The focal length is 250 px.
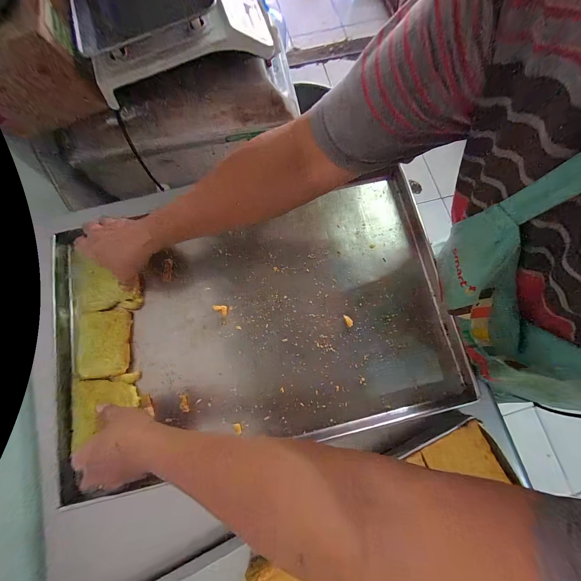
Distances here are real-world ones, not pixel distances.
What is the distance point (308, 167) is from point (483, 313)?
23.3 centimetres

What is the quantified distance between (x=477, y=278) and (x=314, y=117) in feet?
0.77

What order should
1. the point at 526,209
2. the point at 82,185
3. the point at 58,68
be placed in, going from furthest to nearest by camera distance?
the point at 82,185 > the point at 58,68 > the point at 526,209

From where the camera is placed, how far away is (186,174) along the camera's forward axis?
28.02 inches

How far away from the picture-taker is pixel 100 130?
1.815 ft

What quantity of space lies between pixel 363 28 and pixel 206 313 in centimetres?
257.6

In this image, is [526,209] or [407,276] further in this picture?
[407,276]

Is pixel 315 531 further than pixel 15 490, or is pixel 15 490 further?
pixel 15 490

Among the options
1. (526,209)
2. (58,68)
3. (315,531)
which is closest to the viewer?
(315,531)

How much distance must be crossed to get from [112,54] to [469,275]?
65.4cm

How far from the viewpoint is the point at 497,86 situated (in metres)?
0.15

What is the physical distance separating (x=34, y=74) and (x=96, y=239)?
1.375 ft

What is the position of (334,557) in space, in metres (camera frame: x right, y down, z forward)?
(0.026, 0.160, 0.147)

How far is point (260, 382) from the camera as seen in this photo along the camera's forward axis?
38.4cm

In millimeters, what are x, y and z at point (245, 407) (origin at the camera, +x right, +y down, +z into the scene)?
(-68, 178, 374)

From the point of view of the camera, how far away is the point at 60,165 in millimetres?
599

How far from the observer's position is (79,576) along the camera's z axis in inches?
13.32

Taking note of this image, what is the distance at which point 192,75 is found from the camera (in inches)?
18.33

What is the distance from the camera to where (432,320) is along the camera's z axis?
40.5cm

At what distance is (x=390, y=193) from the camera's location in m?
0.44

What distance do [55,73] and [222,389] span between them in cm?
65.3

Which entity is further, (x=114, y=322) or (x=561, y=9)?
(x=114, y=322)

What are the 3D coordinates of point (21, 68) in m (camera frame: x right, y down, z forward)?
(-0.488, -0.402, 0.446)
